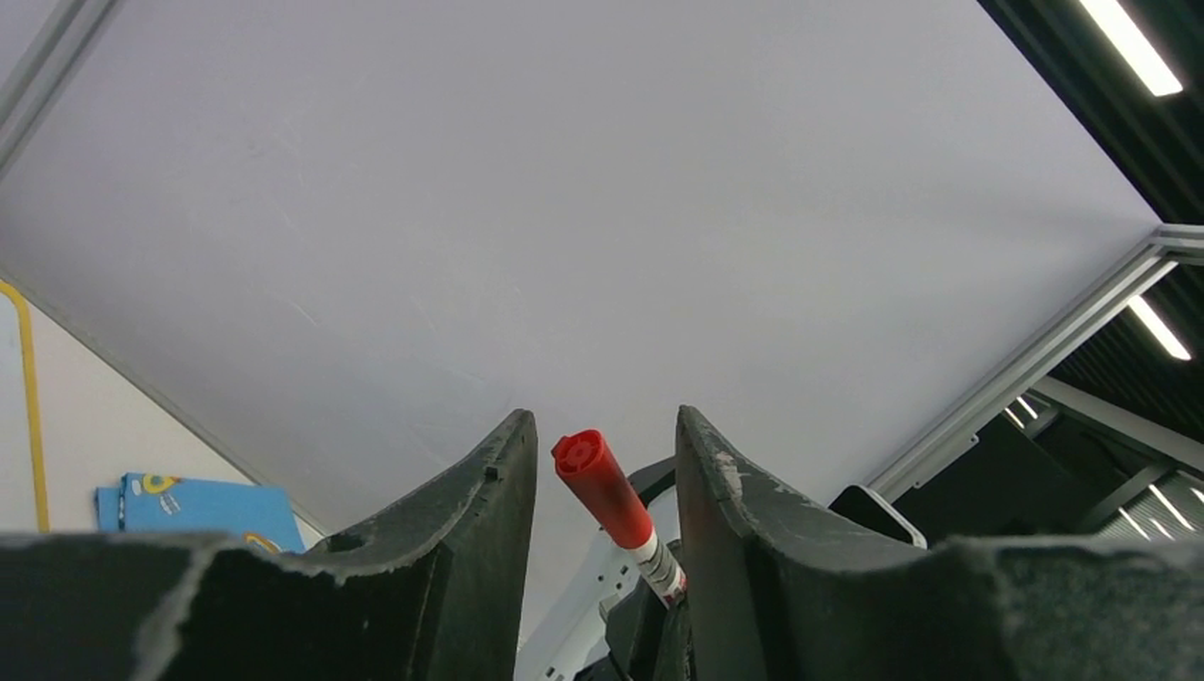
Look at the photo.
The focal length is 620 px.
distance from the whiteboard @ x=23, y=483 to the red cap @ x=587, y=467 is roughly five hundred sixty-two millimetres
The red cap has a width of eleven millimetres.
Between the whiteboard @ x=23, y=483 and the red cap, the lens is nearest to the red cap.
